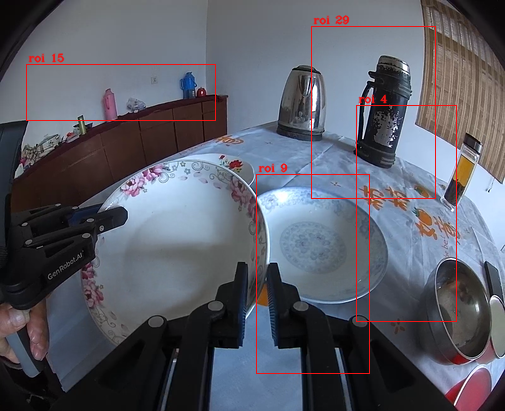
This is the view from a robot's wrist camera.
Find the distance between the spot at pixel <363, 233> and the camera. 0.221 m or so.
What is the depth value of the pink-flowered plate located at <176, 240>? Looks like 0.168 m.
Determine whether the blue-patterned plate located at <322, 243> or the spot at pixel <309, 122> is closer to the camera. The blue-patterned plate located at <322, 243> is closer.
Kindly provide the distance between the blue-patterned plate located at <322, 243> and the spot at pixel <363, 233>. It comes to 0.060 m.
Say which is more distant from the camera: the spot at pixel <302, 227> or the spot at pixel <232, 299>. The spot at pixel <302, 227> sits farther back.
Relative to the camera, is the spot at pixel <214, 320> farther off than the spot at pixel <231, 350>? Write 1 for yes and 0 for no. 0
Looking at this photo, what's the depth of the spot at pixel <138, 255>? Estimated at 0.156 m.
